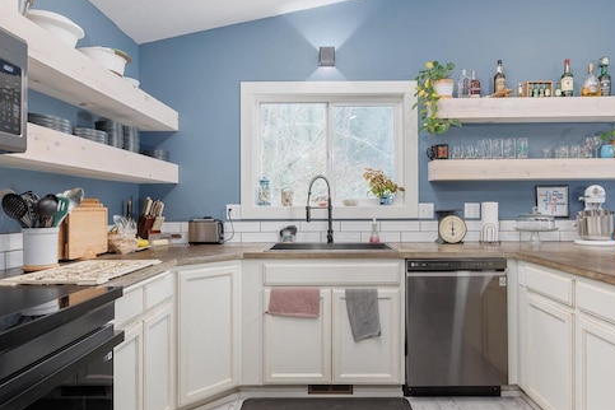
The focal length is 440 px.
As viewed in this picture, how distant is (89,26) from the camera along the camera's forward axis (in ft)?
8.81

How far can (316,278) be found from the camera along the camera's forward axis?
101 inches

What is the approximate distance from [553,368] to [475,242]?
3.74 ft

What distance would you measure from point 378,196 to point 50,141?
6.82 ft

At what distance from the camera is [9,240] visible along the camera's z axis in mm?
2030

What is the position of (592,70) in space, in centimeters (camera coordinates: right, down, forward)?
(203, -96, 301)

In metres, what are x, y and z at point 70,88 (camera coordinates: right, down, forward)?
(-1.08, -0.53, 2.10)

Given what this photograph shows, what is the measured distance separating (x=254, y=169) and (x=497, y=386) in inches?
85.3

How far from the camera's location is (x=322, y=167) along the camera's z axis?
131 inches

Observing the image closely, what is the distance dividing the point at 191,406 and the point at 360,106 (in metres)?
2.33

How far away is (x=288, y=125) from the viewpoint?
3.37 metres

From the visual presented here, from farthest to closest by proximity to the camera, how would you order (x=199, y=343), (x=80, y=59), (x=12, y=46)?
1. (x=199, y=343)
2. (x=80, y=59)
3. (x=12, y=46)

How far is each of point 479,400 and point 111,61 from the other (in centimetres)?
275

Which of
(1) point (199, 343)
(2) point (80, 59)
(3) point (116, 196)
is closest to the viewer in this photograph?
(2) point (80, 59)

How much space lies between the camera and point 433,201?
3.18m

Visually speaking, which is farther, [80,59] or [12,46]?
[80,59]

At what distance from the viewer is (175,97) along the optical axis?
3307mm

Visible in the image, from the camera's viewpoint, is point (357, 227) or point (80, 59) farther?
point (357, 227)

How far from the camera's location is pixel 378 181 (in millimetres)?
3164

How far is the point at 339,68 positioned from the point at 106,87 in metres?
1.65

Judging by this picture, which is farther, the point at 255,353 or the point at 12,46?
the point at 255,353

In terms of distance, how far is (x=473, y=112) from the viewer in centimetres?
291

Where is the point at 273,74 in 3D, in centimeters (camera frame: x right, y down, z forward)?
(-25, -96, 327)
